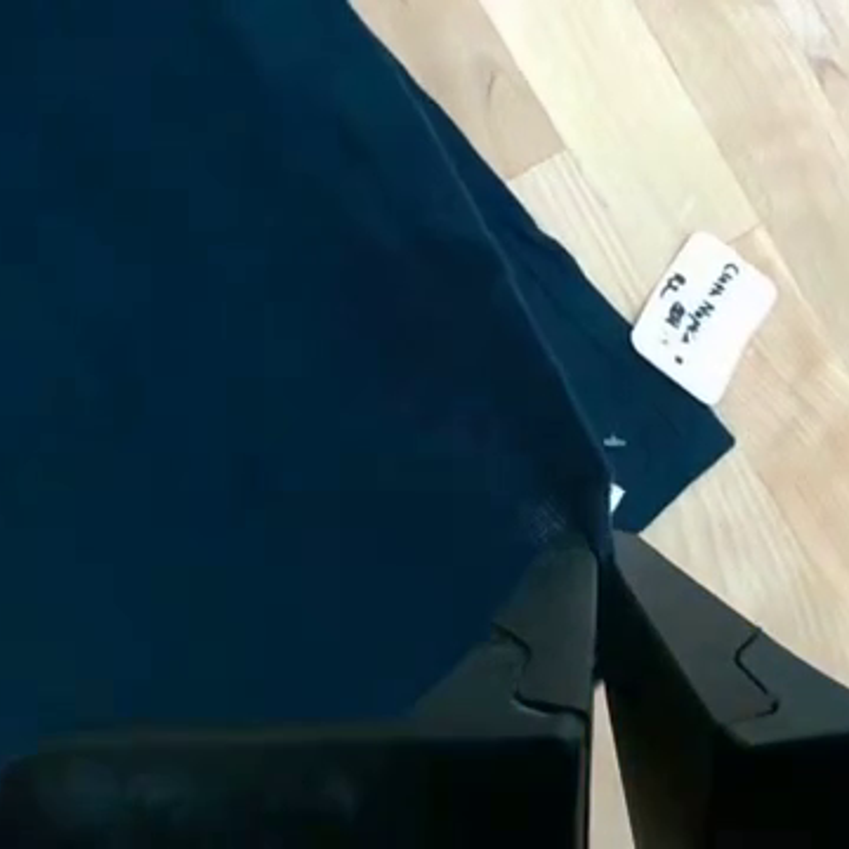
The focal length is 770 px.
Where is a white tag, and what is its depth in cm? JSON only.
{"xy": [708, 305], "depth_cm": 24.3}
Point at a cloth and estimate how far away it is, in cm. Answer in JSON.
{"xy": [211, 378], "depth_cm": 20.4}
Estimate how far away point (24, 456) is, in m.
0.19
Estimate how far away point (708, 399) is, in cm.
24.1
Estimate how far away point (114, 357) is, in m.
0.20
